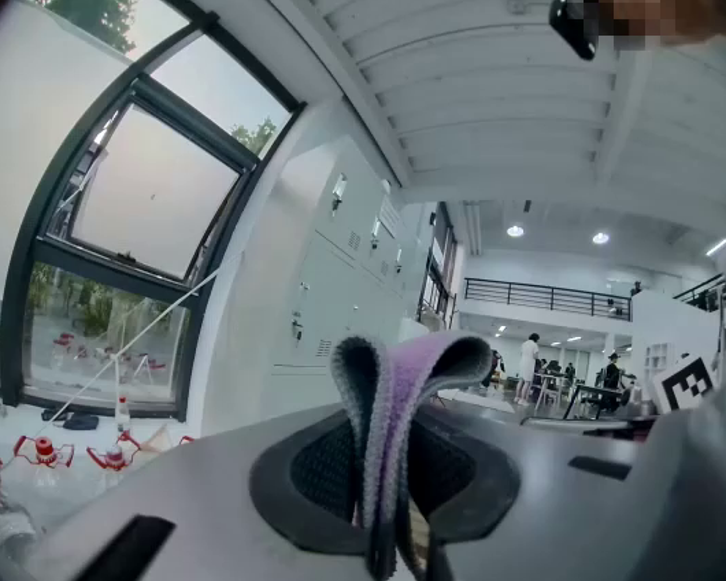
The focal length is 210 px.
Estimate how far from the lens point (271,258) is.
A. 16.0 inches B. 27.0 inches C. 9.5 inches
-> B
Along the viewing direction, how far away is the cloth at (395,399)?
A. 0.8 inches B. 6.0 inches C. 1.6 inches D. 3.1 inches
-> D
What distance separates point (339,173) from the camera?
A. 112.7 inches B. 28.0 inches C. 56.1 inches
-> B
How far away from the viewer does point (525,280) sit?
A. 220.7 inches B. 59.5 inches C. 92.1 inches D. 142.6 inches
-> A
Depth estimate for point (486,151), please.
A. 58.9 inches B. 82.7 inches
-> A
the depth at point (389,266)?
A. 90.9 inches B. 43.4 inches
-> B
